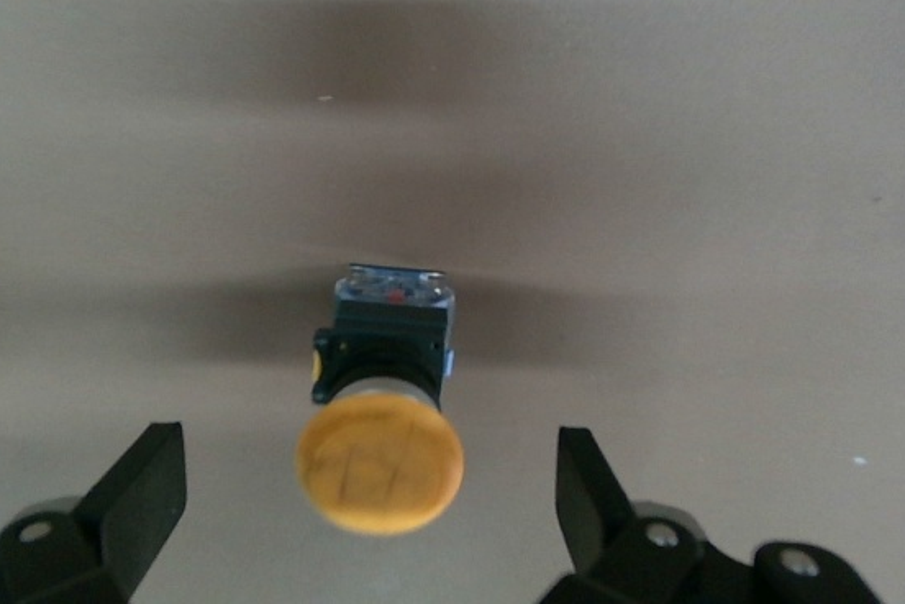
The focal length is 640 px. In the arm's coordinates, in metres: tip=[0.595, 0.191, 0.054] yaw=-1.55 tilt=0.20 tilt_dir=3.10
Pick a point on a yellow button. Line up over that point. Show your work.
Yellow button: pixel (379, 470)
Spot straight below the gripper: (377, 443)
Offset right in the picture ≈ 0.002 m
Offset up in the picture ≈ 0.011 m (measured parallel to the ground, though from here the point appears below the landing spot)
Picture right, in the arm's axes = (cos(yaw), sin(yaw)) = (cos(-1.55), sin(-1.55)) = (0.021, -1.000)
Picture up, in the arm's axes = (-sin(yaw), cos(yaw)) = (1.000, 0.021)
Move = offset right × picture right + offset up × picture up = 0.002 × (0.021, -1.000) + 0.011 × (1.000, 0.021) = (0.011, -0.002) m
Target = tip + move = (0.595, 0.191) + (0.011, -0.002) = (0.606, 0.189) m
Length of the move = √(0.011² + (-0.002)²) = 0.011 m
Lined up before the move (within 0.02 m)? 0.011 < 0.02, so yes
